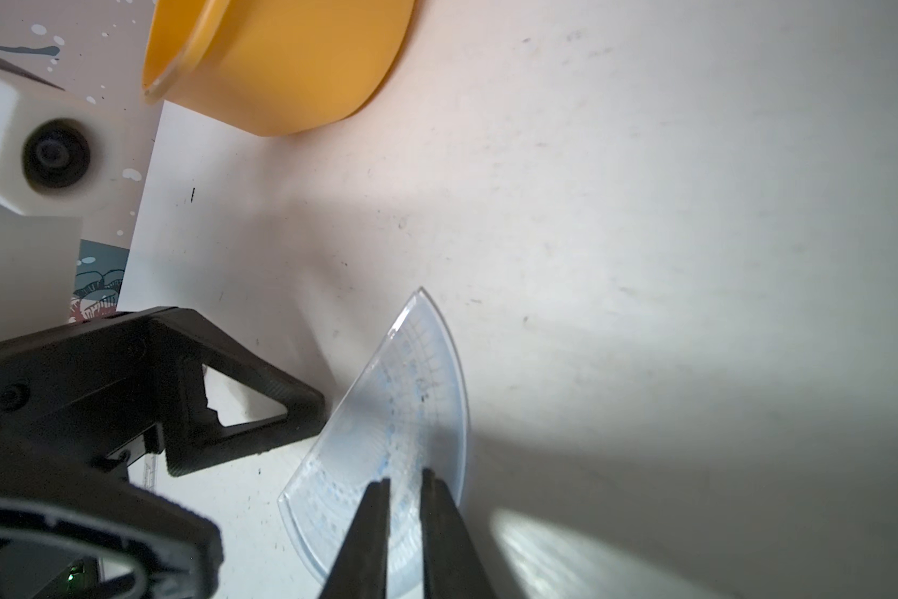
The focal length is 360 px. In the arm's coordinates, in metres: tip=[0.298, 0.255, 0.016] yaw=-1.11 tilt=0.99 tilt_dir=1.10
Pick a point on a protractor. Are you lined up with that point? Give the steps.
Protractor: at (403, 421)
Going straight down, the gripper lands at: (428, 492)
Error right in the picture ≈ -0.008 m
Error up in the picture ≈ 0.017 m
Picture right, in the arm's axes = (cos(yaw), sin(yaw)) = (cos(-1.11), sin(-1.11)) = (0.445, -0.896)
Picture up, in the arm's axes = (-sin(yaw), cos(yaw)) = (0.896, 0.445)
Move = error right × picture right + error up × picture up = -0.008 × (0.445, -0.896) + 0.017 × (0.896, 0.445) = (0.012, 0.015) m
Target = tip + move = (0.298, 0.255) + (0.012, 0.015) = (0.310, 0.270) m
Distance to move = √(0.012² + 0.015²) = 0.019 m
Lined up (within 0.02 m)? 0.019 < 0.02, so yes
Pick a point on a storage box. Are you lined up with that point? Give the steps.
Storage box: at (287, 52)
Going straight down, the gripper lands at: (428, 492)
Error right in the picture ≈ -0.021 m
Error up in the picture ≈ 0.126 m
Picture right, in the arm's axes = (cos(yaw), sin(yaw)) = (cos(-1.11), sin(-1.11)) = (0.445, -0.896)
Picture up, in the arm's axes = (-sin(yaw), cos(yaw)) = (0.896, 0.445)
Move = error right × picture right + error up × picture up = -0.021 × (0.445, -0.896) + 0.126 × (0.896, 0.445) = (0.104, 0.075) m
Target = tip + move = (0.298, 0.255) + (0.104, 0.075) = (0.402, 0.330) m
Distance to move = √(0.104² + 0.075²) = 0.128 m
Lined up (within 0.02 m)? 0.128 ≥ 0.02, so no
